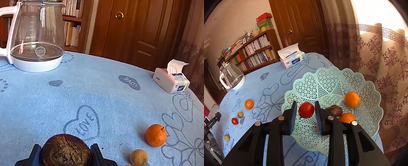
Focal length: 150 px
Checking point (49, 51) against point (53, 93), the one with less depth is point (53, 93).
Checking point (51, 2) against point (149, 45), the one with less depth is point (51, 2).
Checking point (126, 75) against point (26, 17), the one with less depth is point (26, 17).
